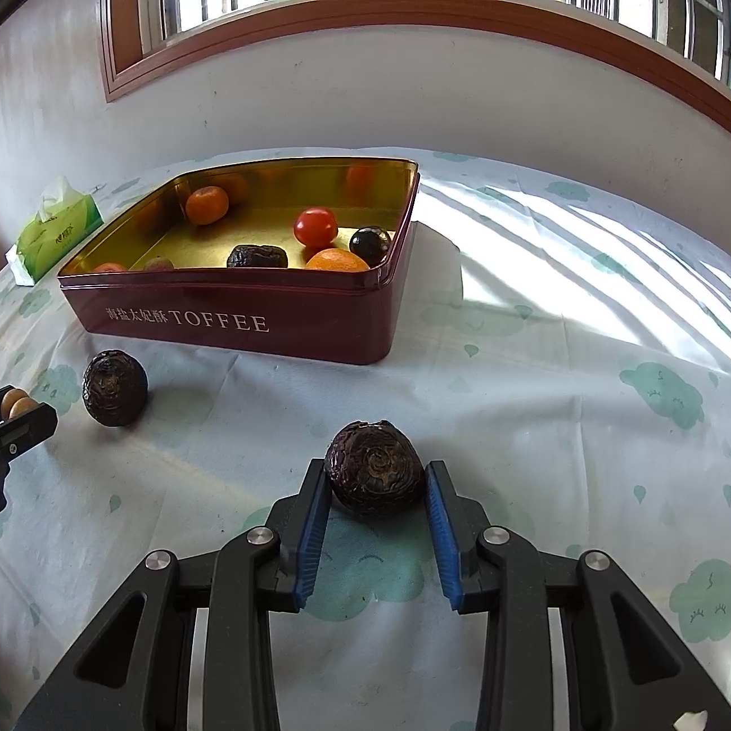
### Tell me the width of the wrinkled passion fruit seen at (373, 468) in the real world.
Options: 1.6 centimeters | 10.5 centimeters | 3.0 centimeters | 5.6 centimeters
3.0 centimeters

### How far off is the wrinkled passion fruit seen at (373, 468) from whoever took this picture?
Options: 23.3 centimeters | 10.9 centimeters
10.9 centimeters

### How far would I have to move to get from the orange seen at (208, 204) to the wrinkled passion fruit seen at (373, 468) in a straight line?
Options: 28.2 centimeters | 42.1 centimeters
28.2 centimeters

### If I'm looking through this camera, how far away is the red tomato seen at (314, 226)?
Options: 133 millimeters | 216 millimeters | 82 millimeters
216 millimeters

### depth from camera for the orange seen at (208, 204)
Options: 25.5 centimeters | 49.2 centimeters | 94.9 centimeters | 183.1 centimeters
25.5 centimeters

